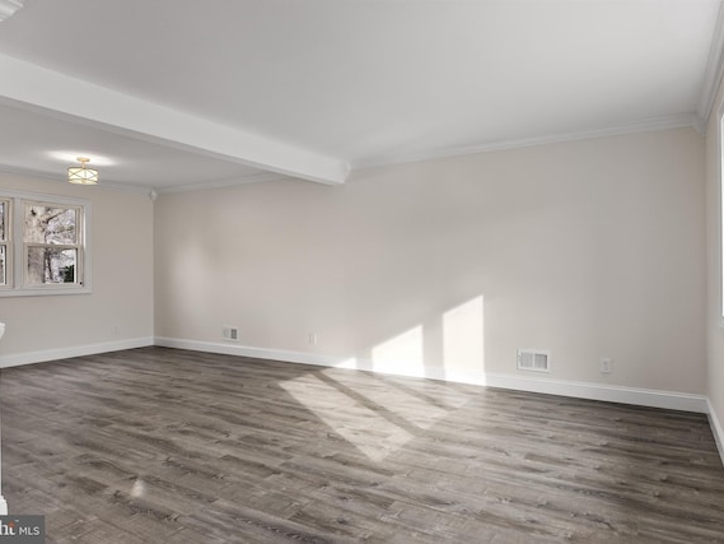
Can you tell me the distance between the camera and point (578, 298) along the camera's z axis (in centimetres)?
466

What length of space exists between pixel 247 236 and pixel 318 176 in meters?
1.78

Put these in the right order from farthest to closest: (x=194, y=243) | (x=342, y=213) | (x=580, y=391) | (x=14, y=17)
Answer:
(x=194, y=243)
(x=342, y=213)
(x=580, y=391)
(x=14, y=17)

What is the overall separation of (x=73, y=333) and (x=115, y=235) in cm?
156

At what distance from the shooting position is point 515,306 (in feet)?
16.3

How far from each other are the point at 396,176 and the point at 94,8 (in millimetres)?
3699

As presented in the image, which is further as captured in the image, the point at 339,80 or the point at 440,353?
the point at 440,353

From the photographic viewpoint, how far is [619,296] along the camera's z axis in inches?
176

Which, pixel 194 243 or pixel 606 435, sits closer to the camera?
pixel 606 435

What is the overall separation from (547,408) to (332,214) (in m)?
3.37

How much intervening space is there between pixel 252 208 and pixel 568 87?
4567 mm

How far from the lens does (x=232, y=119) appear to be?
4.29m

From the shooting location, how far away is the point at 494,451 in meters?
3.31

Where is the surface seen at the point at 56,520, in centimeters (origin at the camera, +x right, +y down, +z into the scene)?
(-151, 123, 244)

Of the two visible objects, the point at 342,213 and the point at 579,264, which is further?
the point at 342,213

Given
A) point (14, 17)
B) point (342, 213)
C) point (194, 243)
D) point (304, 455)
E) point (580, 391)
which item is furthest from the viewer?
point (194, 243)

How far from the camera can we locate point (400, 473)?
2.97 meters

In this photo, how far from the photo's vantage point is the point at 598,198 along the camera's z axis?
180 inches

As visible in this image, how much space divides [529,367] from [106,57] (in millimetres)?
4395

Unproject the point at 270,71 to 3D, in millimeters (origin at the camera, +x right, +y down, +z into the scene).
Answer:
(-609, -1328, 3266)

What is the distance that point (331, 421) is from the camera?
13.1 ft

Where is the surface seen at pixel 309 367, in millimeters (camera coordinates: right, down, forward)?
(-655, 1198, 6171)

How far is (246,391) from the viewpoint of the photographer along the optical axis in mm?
4970
